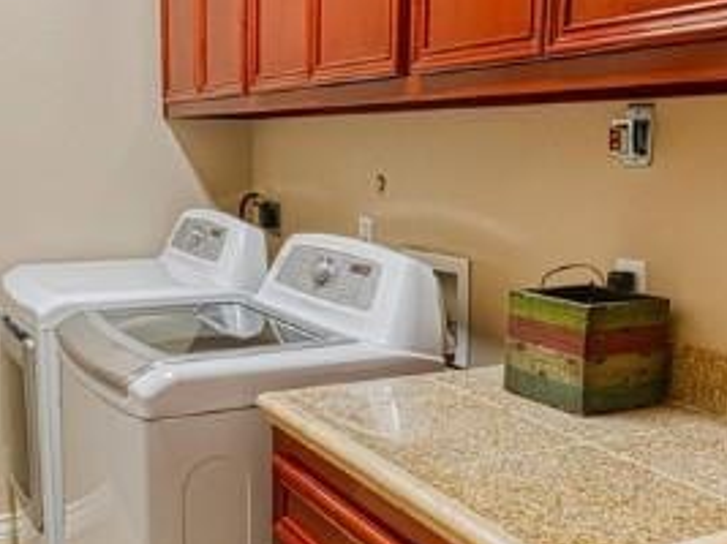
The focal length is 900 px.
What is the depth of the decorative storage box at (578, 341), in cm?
138.8
